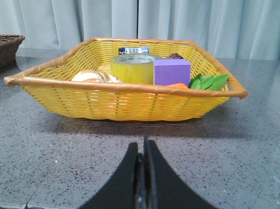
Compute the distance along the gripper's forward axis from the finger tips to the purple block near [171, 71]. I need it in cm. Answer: That'd be 25.1 cm.
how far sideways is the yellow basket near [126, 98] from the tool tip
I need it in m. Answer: Probably 0.019 m left.
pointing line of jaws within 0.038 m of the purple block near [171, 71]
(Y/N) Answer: N.
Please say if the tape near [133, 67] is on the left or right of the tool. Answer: Left, that's it.
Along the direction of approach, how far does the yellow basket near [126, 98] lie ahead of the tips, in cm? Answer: Approx. 14.6 cm.
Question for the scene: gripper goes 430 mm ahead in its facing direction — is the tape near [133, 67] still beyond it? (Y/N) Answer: N.
